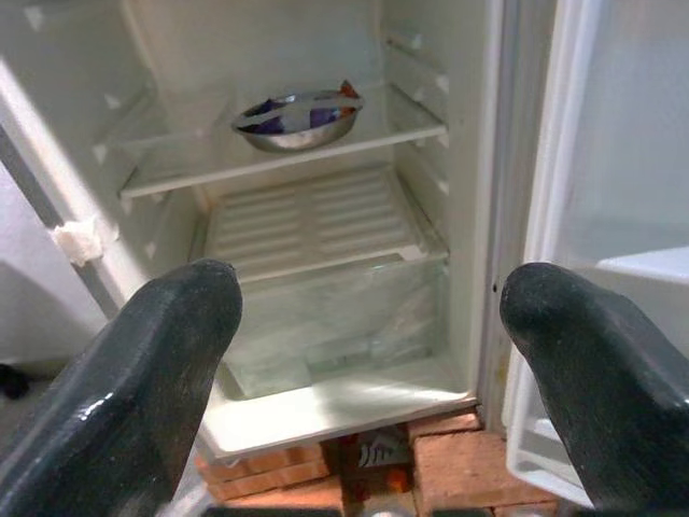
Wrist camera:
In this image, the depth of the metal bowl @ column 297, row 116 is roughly 508 millimeters.
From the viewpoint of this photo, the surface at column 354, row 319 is 651 millimeters away.
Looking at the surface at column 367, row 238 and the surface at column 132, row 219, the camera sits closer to the surface at column 132, row 219.
